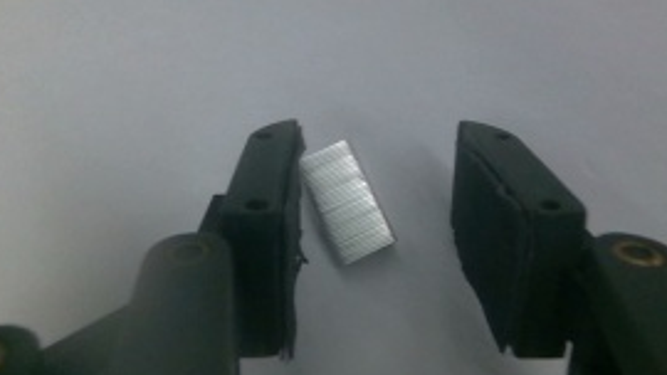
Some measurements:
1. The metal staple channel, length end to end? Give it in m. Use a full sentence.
Judging from the image, the metal staple channel is about 0.025 m long.
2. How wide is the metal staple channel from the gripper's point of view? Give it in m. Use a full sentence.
The breadth of the metal staple channel is about 0.012 m.
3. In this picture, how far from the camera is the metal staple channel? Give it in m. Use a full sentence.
The metal staple channel has a depth from the camera of 0.119 m.
